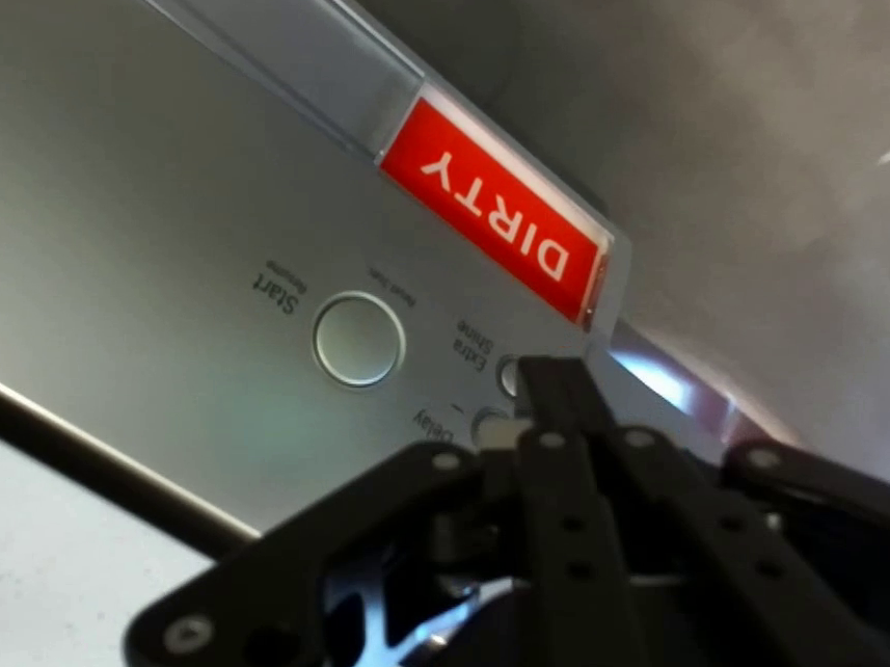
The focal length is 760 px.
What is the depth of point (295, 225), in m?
0.177
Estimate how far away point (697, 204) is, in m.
0.939
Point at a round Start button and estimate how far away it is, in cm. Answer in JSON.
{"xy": [358, 339], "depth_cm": 17.5}
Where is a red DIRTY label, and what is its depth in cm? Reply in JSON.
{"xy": [492, 206], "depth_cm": 22.3}
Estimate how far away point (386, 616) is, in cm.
11.4
